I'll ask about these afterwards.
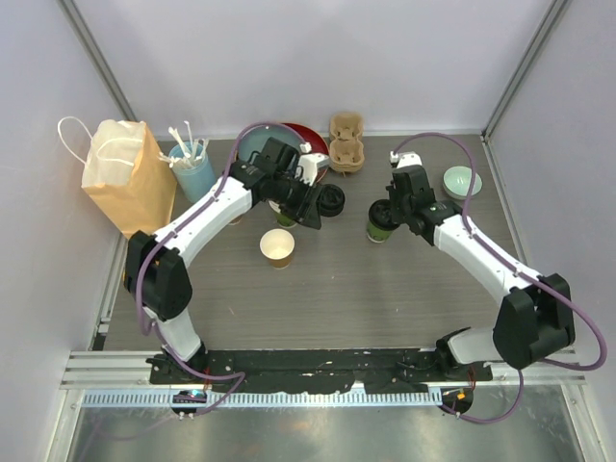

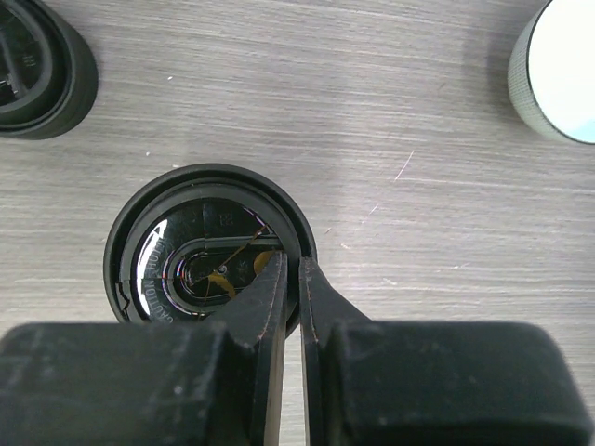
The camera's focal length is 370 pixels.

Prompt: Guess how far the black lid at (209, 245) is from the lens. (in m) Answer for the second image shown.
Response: The black lid at (209, 245) lies at roughly 0.151 m from the camera.

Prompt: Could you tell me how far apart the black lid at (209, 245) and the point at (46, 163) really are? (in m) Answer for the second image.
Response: The straight-line distance between the black lid at (209, 245) and the point at (46, 163) is 0.185 m.

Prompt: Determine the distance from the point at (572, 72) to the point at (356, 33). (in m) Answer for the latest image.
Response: The real-world distance between the point at (572, 72) and the point at (356, 33) is approximately 0.175 m.

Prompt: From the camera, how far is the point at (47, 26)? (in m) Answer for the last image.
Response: The point at (47, 26) has a depth from the camera of 0.210 m.

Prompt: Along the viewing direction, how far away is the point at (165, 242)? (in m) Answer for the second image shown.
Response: The range from the camera to the point at (165, 242) is 0.147 m.

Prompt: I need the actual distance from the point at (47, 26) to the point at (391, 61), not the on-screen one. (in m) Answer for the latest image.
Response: The point at (47, 26) and the point at (391, 61) are 0.235 m apart.

